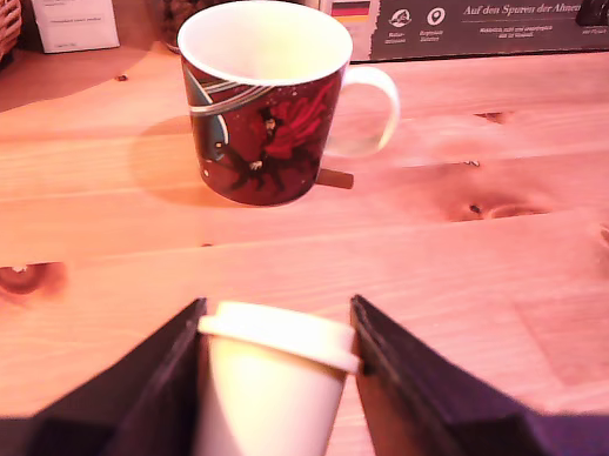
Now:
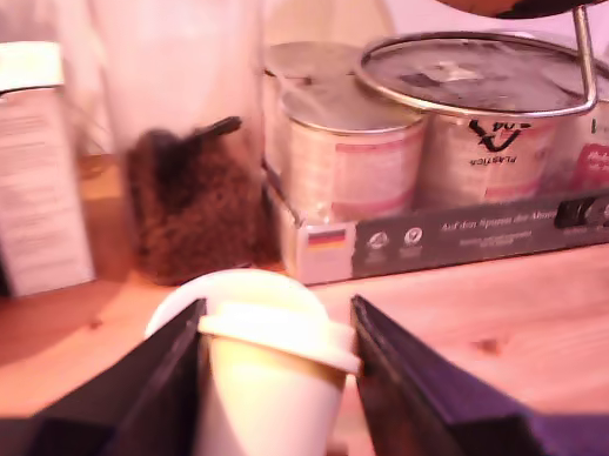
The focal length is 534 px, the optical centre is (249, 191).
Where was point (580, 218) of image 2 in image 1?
[602, 16]
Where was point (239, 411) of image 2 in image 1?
moved
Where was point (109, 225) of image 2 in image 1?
[132, 4]
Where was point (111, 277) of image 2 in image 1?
[134, 46]
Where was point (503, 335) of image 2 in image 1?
[509, 110]
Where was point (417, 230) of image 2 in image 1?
[440, 12]
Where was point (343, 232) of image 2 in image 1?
[368, 4]
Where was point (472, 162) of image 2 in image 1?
out of view
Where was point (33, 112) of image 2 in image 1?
out of view
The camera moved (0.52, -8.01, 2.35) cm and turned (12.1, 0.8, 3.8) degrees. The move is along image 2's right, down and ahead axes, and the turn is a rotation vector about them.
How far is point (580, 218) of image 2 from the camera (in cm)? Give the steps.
Match in image 1: (602, 16)
Lens distortion: small
Without the rotation = (602, 16) rotated by (-12.1, -0.8, -3.8) degrees = (567, 114)
Disparity in y = 114 - 218 = -104 px
Pixels from centre = 114 - 191 = -77 px
Depth = (focal length × move down - pixels from centre × move ahead) / disparity = (534 × (-8.01) - (-77) × 2.35) / (-104) = (-4277.34 - (-180.95)) / (-104) = -4096.39 / (-104) = 39.4 cm
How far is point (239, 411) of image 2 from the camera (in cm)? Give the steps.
Match in image 1: it moved, so can't triangulate
Depth by eye ≈ 9.7 cm
